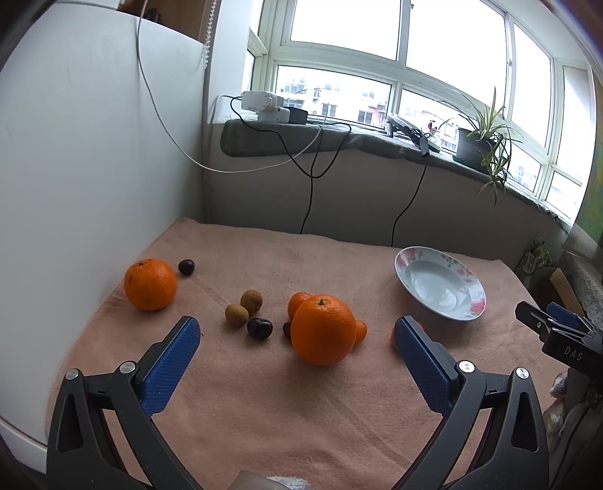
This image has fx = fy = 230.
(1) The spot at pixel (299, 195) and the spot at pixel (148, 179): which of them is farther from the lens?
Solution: spot at pixel (299, 195)
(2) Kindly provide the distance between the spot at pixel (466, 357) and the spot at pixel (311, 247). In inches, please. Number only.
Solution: 12.1
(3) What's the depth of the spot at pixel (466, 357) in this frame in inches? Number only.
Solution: 8.8
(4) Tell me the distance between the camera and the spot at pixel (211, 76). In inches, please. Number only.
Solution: 15.7
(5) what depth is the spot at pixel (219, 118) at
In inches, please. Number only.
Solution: 18.9
